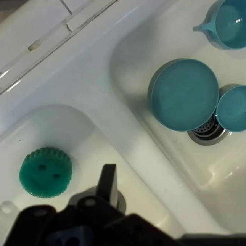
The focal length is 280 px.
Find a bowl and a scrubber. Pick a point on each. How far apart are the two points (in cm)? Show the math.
Bowl: pixel (184, 95), depth ~ 57.4 cm
Scrubber: pixel (45, 173), depth ~ 54.8 cm
Offset in the image plane ~ 31.9 cm
Depth offset = 57.4 - 54.8 = 2.6 cm
Straight-line distance = sqrt(offset in the image plane**2 + depth offset**2) = sqrt(31.9**2 + 2.6**2) = 32.0 cm
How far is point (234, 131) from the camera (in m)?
0.614
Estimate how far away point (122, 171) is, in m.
0.624
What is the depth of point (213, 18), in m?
0.530
